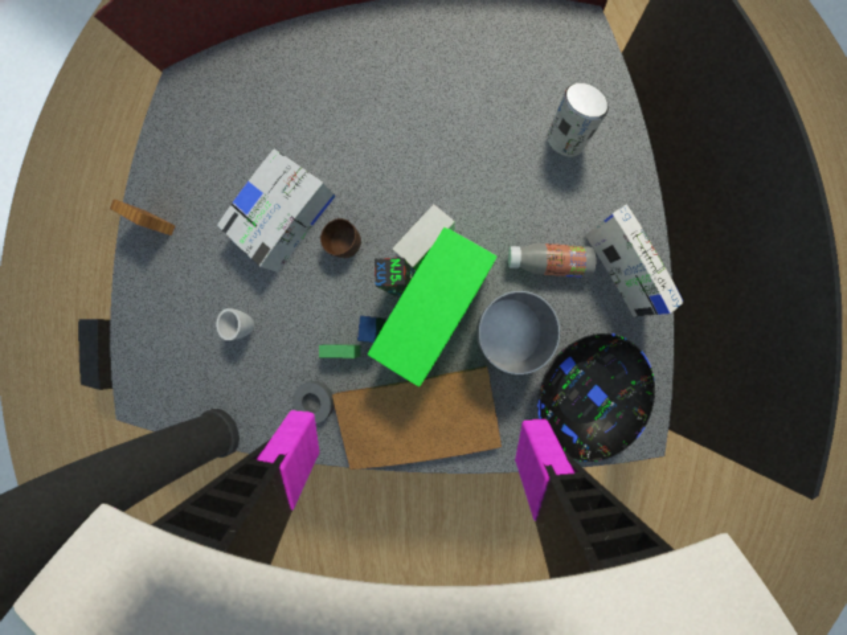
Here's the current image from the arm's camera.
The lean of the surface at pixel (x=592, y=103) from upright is 90 degrees.
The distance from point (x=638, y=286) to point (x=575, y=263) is 97 millimetres.
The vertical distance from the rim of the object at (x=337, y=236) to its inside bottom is 37 millimetres.
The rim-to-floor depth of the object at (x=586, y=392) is 55 millimetres.
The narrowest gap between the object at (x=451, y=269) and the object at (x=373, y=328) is 11 millimetres.
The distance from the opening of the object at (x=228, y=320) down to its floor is 46 millimetres.
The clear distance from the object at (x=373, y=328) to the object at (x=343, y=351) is 14 millimetres.
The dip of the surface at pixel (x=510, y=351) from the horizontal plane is 0 degrees.
